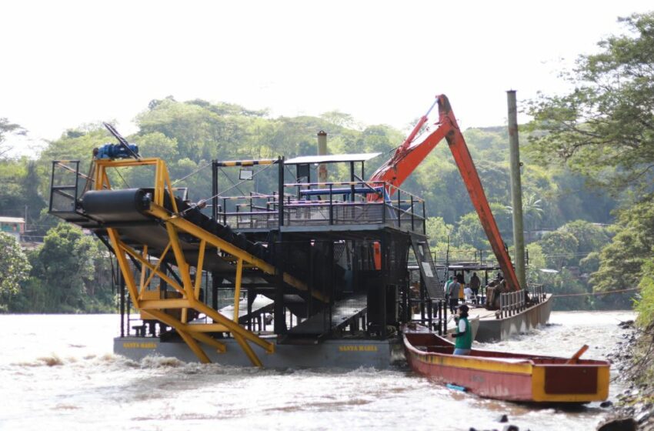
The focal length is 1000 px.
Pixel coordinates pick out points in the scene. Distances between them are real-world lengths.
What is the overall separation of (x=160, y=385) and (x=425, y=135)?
20.0m

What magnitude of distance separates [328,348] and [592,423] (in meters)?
9.80

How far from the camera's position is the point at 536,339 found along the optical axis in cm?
3859

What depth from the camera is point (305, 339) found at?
24.9 meters

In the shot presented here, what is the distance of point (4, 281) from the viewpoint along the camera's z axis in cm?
7819

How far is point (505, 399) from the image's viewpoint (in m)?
17.9

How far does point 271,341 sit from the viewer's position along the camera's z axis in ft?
84.1

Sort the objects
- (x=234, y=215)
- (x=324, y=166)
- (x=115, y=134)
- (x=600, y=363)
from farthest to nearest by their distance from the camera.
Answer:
(x=324, y=166) > (x=234, y=215) > (x=115, y=134) > (x=600, y=363)

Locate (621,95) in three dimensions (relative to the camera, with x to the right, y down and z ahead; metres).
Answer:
(11.24, -4.60, 38.25)

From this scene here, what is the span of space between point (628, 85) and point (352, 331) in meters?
17.5

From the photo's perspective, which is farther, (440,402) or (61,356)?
(61,356)

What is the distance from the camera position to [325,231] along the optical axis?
2478cm

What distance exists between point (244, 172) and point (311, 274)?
313 centimetres

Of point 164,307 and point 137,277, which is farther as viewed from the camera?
point 137,277

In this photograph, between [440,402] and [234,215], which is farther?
[234,215]

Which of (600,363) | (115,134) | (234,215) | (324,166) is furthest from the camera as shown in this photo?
(324,166)

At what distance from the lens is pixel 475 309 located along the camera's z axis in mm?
42156

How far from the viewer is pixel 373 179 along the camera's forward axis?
36781mm

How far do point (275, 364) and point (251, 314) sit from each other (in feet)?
11.6

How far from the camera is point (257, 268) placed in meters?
26.2

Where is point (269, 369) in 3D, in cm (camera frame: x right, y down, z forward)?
(-144, 384, 2508)

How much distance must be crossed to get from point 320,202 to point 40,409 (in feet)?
31.0

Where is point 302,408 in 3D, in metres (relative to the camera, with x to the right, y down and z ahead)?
(-0.45, 3.55, 18.44)
